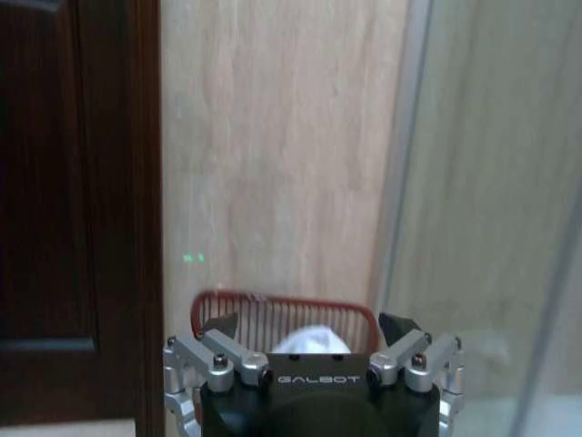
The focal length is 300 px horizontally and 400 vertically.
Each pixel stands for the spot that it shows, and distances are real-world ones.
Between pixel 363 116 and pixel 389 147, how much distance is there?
79mm

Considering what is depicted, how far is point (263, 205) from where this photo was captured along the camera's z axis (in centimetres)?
65.0

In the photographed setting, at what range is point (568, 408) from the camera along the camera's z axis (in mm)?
333

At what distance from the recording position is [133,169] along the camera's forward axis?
58.1 centimetres

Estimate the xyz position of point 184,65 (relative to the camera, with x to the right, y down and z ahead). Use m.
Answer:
(-0.214, -0.230, 0.570)

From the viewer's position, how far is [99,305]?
0.74 meters

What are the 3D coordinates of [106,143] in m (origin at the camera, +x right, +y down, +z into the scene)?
(-0.427, -0.137, 0.667)

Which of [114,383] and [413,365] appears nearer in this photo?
[413,365]

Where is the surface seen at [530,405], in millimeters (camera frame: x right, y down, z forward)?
(290, 167, 361)

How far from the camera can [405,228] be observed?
0.68m

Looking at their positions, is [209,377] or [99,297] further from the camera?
[99,297]

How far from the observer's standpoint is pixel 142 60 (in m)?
0.54

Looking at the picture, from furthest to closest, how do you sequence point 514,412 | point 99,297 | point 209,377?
point 99,297 → point 514,412 → point 209,377

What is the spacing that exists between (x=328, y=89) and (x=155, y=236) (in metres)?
0.43

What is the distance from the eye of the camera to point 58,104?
0.64m

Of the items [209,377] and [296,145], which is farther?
[296,145]

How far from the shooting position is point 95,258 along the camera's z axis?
71.8 centimetres

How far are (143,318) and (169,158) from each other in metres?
0.27

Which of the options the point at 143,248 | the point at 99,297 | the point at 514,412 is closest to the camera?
the point at 514,412

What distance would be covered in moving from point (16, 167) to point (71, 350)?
358 mm

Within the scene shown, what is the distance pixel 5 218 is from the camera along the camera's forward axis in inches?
26.60

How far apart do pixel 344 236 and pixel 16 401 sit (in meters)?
0.90

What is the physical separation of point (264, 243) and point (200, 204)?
152 mm
